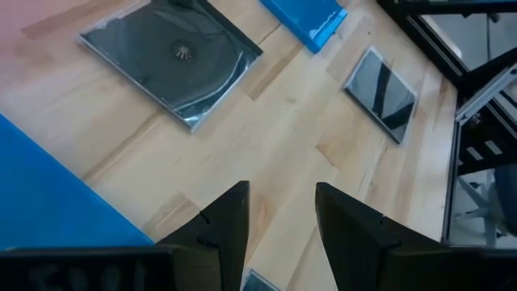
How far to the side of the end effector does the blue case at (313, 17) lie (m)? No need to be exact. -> 0.07m to the right
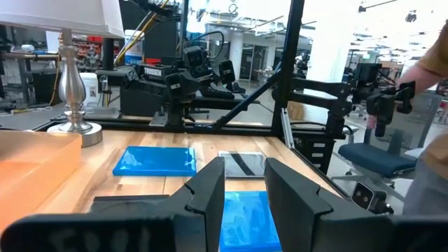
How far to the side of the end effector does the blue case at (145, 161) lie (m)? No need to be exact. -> 0.18m to the left
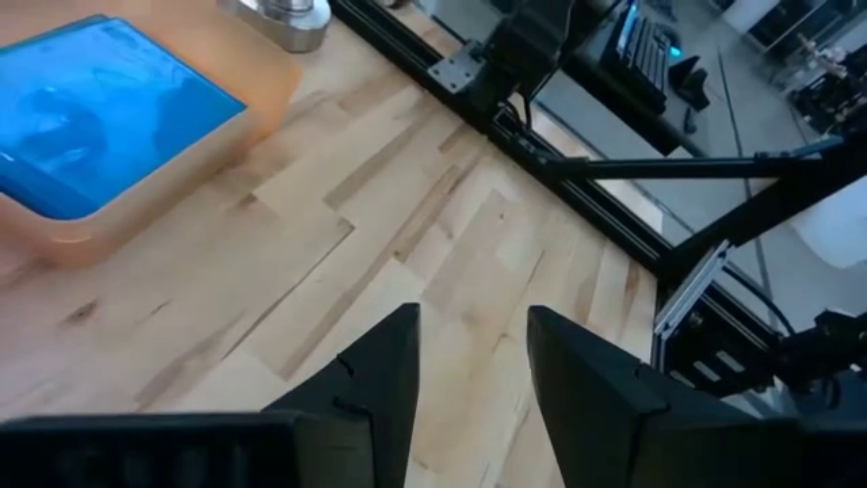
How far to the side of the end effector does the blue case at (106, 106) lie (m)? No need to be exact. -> 0.25m to the left
